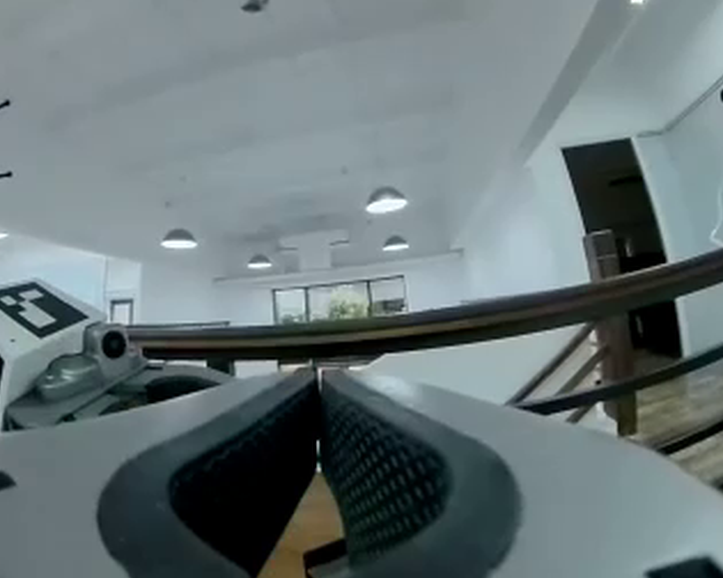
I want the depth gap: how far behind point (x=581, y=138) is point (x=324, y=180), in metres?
About 2.95 metres.

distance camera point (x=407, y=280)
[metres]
About 7.86 metres.

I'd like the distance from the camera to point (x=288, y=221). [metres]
About 7.45 metres.

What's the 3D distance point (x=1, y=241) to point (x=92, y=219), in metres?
About 3.14 metres.

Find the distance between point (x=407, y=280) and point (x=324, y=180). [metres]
About 2.99 metres.

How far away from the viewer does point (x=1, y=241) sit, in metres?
About 5.86 metres.

